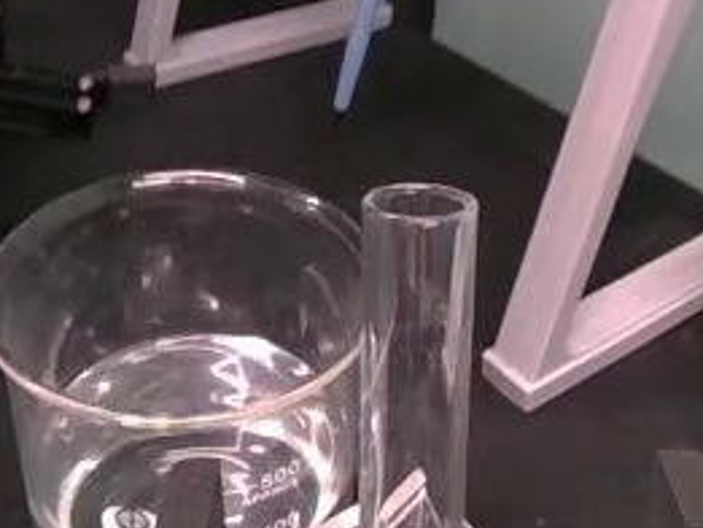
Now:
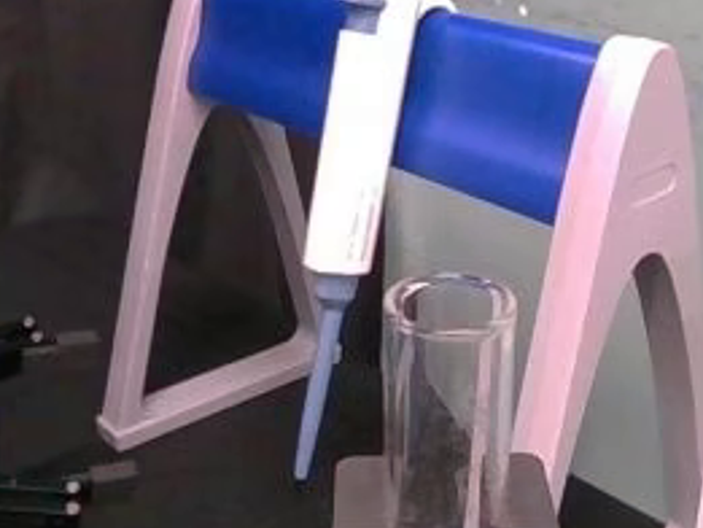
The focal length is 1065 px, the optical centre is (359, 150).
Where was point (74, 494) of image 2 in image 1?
[86, 91]
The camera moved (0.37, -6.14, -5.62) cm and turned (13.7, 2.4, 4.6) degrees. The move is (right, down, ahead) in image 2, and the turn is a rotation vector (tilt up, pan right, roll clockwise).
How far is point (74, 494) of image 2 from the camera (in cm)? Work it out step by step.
Match in image 1: (86, 91)
Lens distortion: small
Without the rotation = (86, 91) rotated by (-13.7, -2.4, -4.6) degrees = (39, 373)
Shift in y = 373 - 494 = -121 px
Pixels from centre = 373 - 150 = 223 px
Depth = (focal length * move down - pixels from centre * move ahead) / shift = (1065 * (-6.14) - 223 * (-5.62)) / (-121) = (-6539.1 - (-1253.26)) / (-121) = -5285.84 / (-121) = 43.7 cm
